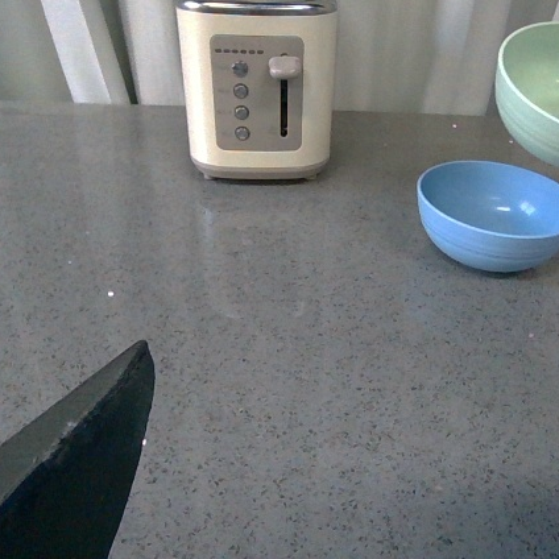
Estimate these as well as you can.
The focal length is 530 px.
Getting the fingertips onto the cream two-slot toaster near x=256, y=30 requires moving 0.063 meters to the left, 0.006 meters up and 0.421 meters forward.
